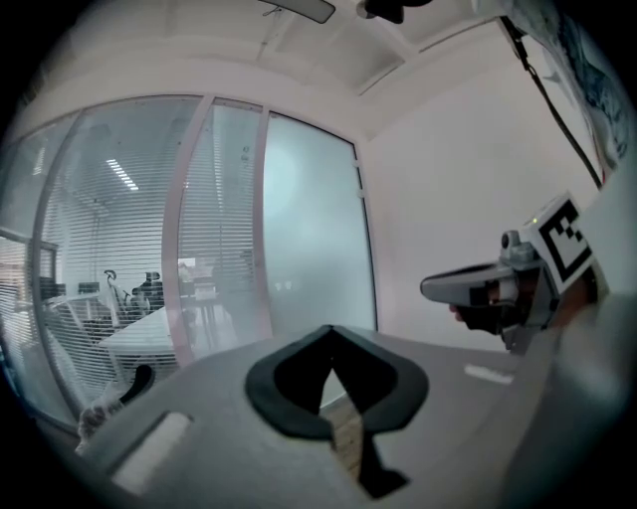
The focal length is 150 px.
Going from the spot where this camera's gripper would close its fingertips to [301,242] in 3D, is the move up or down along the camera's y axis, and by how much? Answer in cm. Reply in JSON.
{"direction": "up", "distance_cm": 10.2}

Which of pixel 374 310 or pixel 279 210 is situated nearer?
pixel 279 210

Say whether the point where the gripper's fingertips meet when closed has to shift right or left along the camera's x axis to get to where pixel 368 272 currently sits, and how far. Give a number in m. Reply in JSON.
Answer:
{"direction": "right", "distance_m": 0.353}

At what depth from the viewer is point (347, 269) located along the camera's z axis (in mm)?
1010

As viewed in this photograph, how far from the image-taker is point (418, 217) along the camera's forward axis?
1011 millimetres

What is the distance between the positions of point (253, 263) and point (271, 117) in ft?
3.304

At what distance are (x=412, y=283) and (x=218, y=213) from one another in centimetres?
132.4

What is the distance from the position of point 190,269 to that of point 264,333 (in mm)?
444

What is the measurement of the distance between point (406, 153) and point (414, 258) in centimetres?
89.5

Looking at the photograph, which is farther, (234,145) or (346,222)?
(346,222)

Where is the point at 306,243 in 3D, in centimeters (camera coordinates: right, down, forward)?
(-9.0, -4.4, 86.5)

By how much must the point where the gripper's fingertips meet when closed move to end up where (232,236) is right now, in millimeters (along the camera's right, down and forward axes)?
(-420, -120, 524)

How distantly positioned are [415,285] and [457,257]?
36.3 centimetres

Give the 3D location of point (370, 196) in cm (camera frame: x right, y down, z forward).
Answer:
(41.7, -46.3, 120.6)

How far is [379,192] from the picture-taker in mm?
1278

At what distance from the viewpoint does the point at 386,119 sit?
3.774ft

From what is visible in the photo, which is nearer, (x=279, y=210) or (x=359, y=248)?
(x=279, y=210)

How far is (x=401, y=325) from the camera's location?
42.48 inches

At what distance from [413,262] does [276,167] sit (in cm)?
116.3

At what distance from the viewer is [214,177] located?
1.971 ft

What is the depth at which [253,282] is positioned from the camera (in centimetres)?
66.1

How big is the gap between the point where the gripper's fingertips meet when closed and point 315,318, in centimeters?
80.1

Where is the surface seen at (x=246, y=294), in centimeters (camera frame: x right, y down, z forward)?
(-34.7, 20.5, 63.6)

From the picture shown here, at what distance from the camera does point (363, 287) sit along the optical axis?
3.519 ft

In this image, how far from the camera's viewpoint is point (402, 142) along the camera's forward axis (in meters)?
1.068
